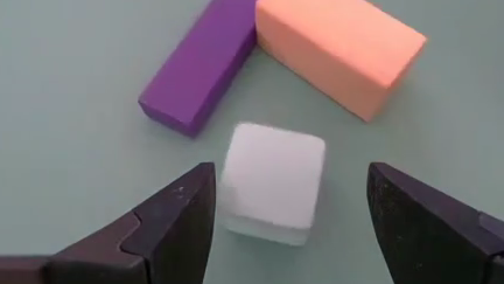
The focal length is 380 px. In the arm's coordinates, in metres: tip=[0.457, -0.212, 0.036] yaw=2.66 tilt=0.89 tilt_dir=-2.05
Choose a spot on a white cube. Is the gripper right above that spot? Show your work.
White cube: pixel (272, 184)
Spot straight below the gripper: (292, 187)
Gap right in the picture: about -0.006 m
Gap up in the picture: about 0.001 m
Picture right, in the arm's axes = (cos(yaw), sin(yaw)) = (cos(2.66), sin(2.66)) = (-0.886, 0.463)
Picture up, in the arm's axes = (-sin(yaw), cos(yaw)) = (-0.463, -0.886)
Move = gap right * picture right + gap up * picture up = -0.006 * (-0.886, 0.463) + 0.001 * (-0.463, -0.886) = (0.005, -0.004) m
Target = tip + move = (0.457, -0.212) + (0.005, -0.004) = (0.462, -0.216) m
Distance to move = sqrt(0.005^2 + (-0.004)^2) = 0.006 m
Lined up (within 0.02 m)? 0.006 < 0.02, so yes
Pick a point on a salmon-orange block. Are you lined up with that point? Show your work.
Salmon-orange block: pixel (341, 39)
Spot straight below the gripper: (292, 187)
Gap right in the picture: about 0.020 m
Gap up in the picture: about 0.055 m
Picture right, in the arm's axes = (cos(yaw), sin(yaw)) = (cos(2.66), sin(2.66)) = (-0.886, 0.463)
Picture up, in the arm's axes = (-sin(yaw), cos(yaw)) = (-0.463, -0.886)
Move = gap right * picture right + gap up * picture up = 0.020 * (-0.886, 0.463) + 0.055 * (-0.463, -0.886) = (-0.043, -0.039) m
Target = tip + move = (0.457, -0.212) + (-0.043, -0.039) = (0.414, -0.251) m
Distance to move = sqrt((-0.043)^2 + (-0.039)^2) = 0.058 m
Lined up (within 0.02 m)? 0.058 >= 0.02, so no
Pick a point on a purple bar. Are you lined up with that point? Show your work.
Purple bar: pixel (202, 70)
Spot straight below the gripper: (292, 187)
Gap right in the picture: about -0.033 m
Gap up in the picture: about 0.054 m
Picture right, in the arm's axes = (cos(yaw), sin(yaw)) = (cos(2.66), sin(2.66)) = (-0.886, 0.463)
Picture up, in the arm's axes = (-sin(yaw), cos(yaw)) = (-0.463, -0.886)
Move = gap right * picture right + gap up * picture up = -0.033 * (-0.886, 0.463) + 0.054 * (-0.463, -0.886) = (0.004, -0.063) m
Target = tip + move = (0.457, -0.212) + (0.004, -0.063) = (0.461, -0.275) m
Distance to move = sqrt(0.004^2 + (-0.063)^2) = 0.063 m
Lined up (within 0.02 m)? 0.063 >= 0.02, so no
